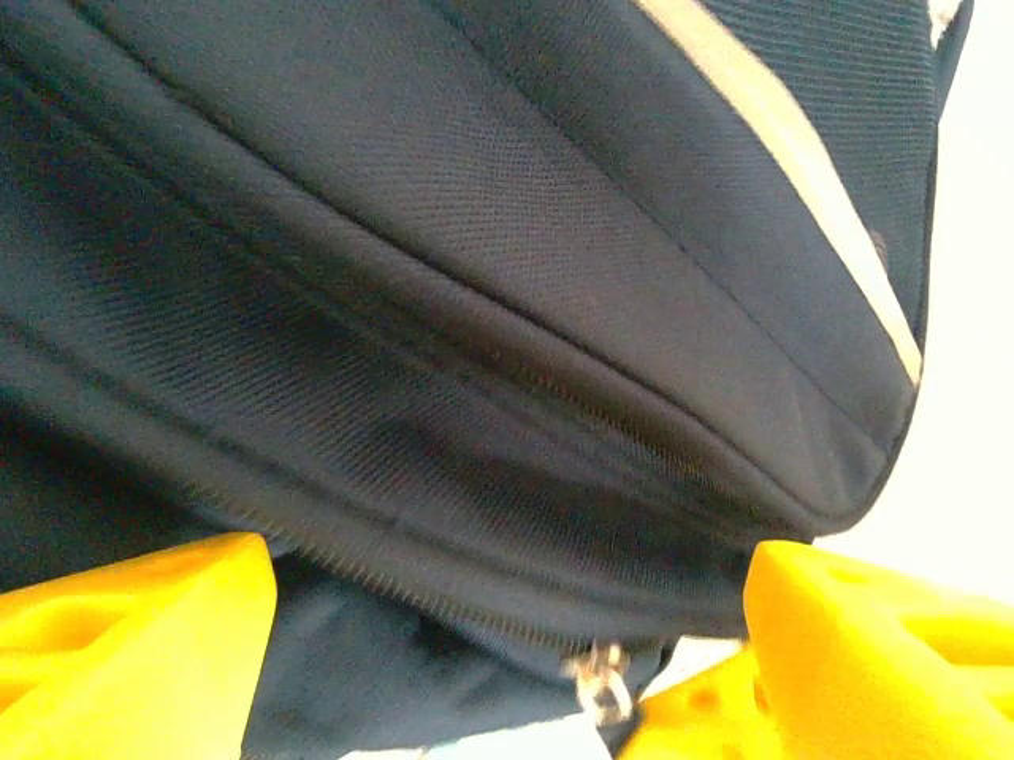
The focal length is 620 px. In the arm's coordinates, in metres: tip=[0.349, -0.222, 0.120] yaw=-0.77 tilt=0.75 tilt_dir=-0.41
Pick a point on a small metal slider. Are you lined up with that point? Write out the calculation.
Small metal slider: at (599, 681)
Where the gripper would land if lowered vertically: (488, 557)
Offset right in the image ≈ 0.019 m
Offset up in the image ≈ -0.029 m
Image right, in the arm's axes = (cos(yaw), sin(yaw)) = (cos(-0.77), sin(-0.77)) = (0.718, -0.696)
Image up, in the arm's axes = (-sin(yaw), cos(yaw)) = (0.696, 0.718)
Move = offset right × image right + offset up × image up = 0.019 × (0.718, -0.696) + (-0.029) × (0.696, 0.718) = (-0.007, -0.034) m
New position = tip + move = (0.349, -0.222) + (-0.007, -0.034) = (0.342, -0.256) m
Length of the move = √((-0.007)² + (-0.034)²) = 0.035 m
Lined up (within 0.02 m)? 0.035 ≥ 0.02, so no
